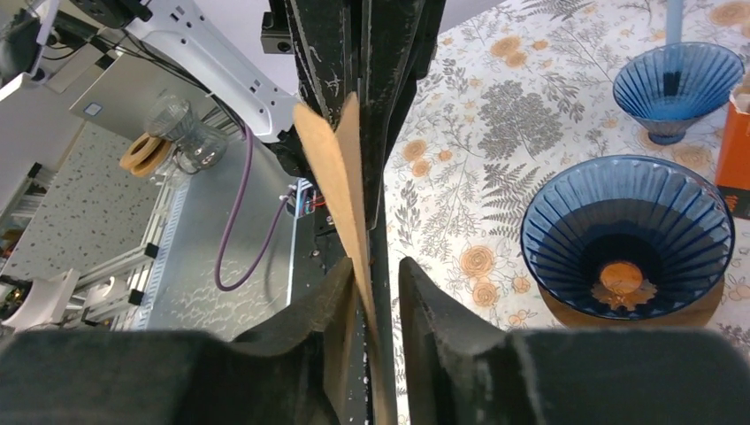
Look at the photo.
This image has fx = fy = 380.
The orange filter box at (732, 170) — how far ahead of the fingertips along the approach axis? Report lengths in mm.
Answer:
roughly 139mm
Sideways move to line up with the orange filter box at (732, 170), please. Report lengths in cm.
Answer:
28.1cm to the right
